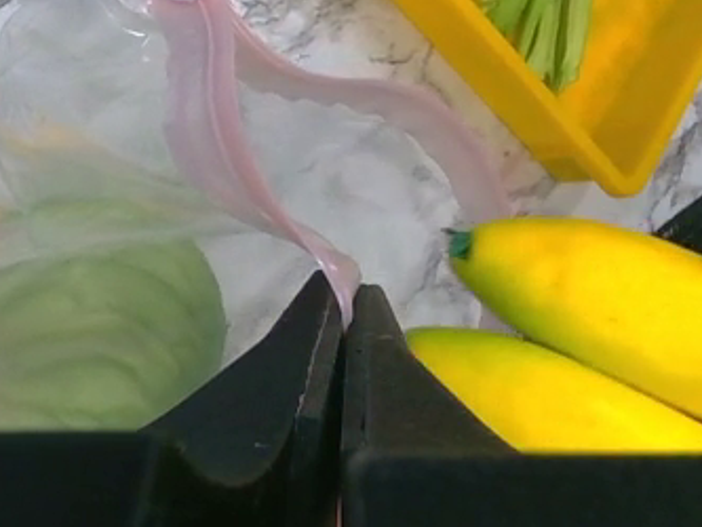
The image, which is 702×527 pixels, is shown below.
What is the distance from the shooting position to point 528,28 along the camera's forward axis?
52.5 cm

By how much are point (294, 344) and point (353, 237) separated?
0.365 m

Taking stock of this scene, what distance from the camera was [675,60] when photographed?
0.555 metres

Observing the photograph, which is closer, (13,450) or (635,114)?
(13,450)

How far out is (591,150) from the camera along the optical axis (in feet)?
1.582

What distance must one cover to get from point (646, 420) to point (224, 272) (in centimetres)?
29.7

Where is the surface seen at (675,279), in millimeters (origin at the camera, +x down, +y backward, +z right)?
(3, -172, 68)

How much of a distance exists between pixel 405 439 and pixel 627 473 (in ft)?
0.155

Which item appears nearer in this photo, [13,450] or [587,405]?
[13,450]

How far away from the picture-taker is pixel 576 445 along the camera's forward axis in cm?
16.1

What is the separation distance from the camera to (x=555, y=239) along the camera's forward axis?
17.3 centimetres

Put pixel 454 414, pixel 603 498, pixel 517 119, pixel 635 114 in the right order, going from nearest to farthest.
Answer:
pixel 603 498 < pixel 454 414 < pixel 517 119 < pixel 635 114

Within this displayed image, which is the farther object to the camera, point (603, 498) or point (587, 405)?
point (587, 405)

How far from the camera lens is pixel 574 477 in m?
0.034

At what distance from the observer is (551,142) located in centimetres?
49.8

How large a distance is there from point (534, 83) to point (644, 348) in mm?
322

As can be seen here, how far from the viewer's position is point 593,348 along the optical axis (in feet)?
0.555

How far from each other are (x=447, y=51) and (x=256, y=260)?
0.175 m

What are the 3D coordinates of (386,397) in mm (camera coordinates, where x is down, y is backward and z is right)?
(14, -91, 4)

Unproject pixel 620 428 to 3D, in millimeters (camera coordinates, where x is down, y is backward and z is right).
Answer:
(32, -163, 53)

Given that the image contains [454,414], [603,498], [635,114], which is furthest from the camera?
[635,114]

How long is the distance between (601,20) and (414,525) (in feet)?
1.971

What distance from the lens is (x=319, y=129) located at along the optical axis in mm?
464
